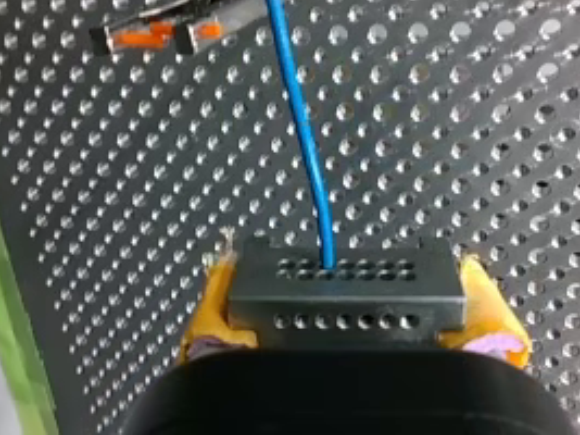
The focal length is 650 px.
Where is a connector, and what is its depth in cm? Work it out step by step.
Position in the image: (346, 286)
Edges: (229, 292), (463, 296)
Apparent span = √((463 - 229)² + (296 - 292)²) = 234 px
Physical span ≈ 4.0 cm
Distance = focal length · physical span / apparent span = 650 · 4.0 / 234 = 11.1 cm
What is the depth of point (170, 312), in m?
0.45
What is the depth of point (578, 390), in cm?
38.3
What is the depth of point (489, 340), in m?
0.11
